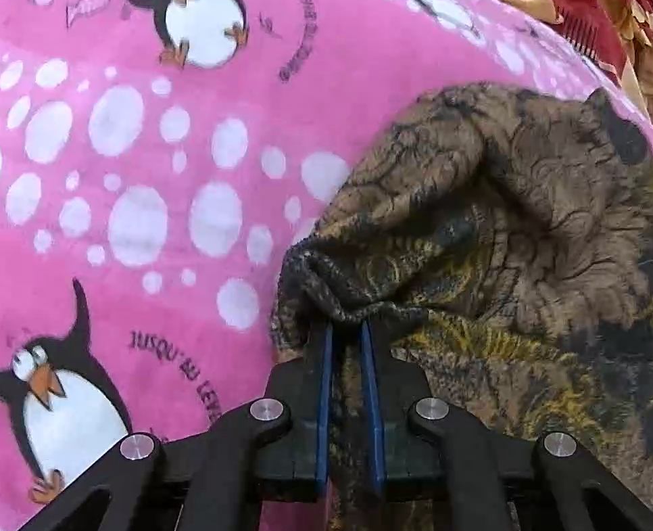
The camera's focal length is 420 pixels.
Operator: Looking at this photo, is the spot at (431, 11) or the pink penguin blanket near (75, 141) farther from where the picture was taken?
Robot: The spot at (431, 11) is the farther one.
